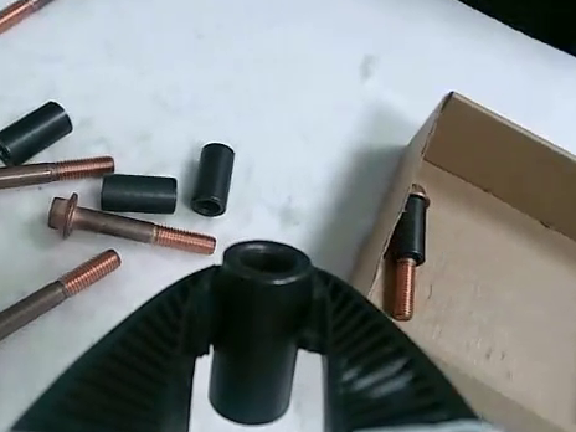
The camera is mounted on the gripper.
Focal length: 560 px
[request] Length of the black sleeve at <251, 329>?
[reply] Approximately 44 millimeters.
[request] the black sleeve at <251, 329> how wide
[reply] Approximately 18 millimeters.
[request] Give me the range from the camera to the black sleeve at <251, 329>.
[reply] Approximately 121 millimeters.
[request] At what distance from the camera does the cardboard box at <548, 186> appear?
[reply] Approximately 308 millimeters.
